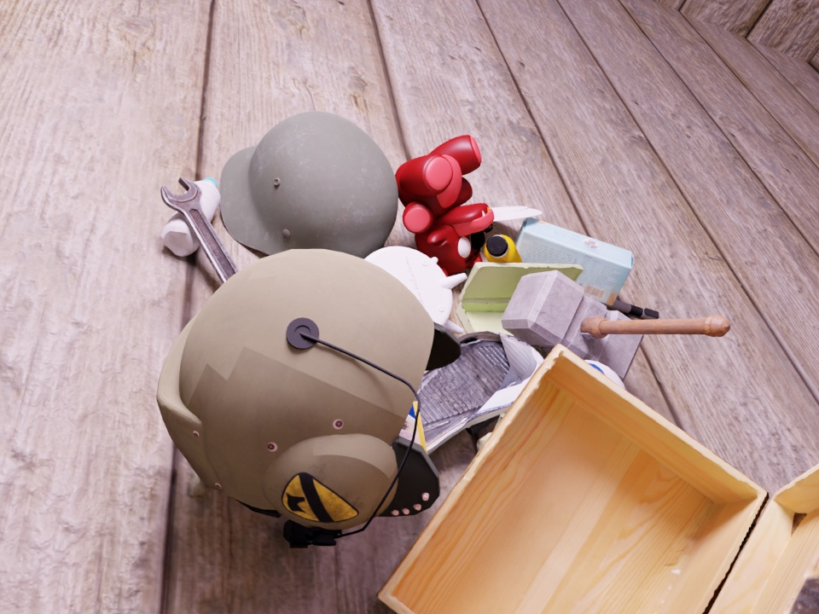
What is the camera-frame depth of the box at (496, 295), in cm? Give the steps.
Edge pixels: (468, 274), (578, 276)
True size across the line of sight ≈ 15.0 cm
Size in the image = √((578 − 468)² + (276 − 274)²) = 110 px
Focal length ≈ 780 px
Depth = focal length × true size / size in the image = 780 × 15.0 / 110 = 106.4 cm
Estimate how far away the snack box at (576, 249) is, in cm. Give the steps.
Edge pixels: (521, 227), (626, 280)
True size across the line of sight ≈ 17.7 cm
Size in the image = √((626 − 521)² + (280 − 227)²) = 118 px
Depth = focal length × true size / size in the image = 780 × 17.7 / 118 = 117.0 cm
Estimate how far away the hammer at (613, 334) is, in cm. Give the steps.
Edge pixels: (522, 276), (727, 333)
True size across the line of sight ≈ 24.8 cm
Size in the image = √((727 − 522)² + (333 − 276)²) = 213 px
Depth = focal length × true size / size in the image = 780 × 24.8 / 213 = 90.8 cm
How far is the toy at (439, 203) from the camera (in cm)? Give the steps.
Edge pixels: (435, 148), (463, 272)
True size across the line of sight ≈ 17.5 cm
Size in the image = √((463 − 435)² + (272 − 148)²) = 127 px
Depth = focal length × true size / size in the image = 780 × 17.5 / 127 = 107.5 cm
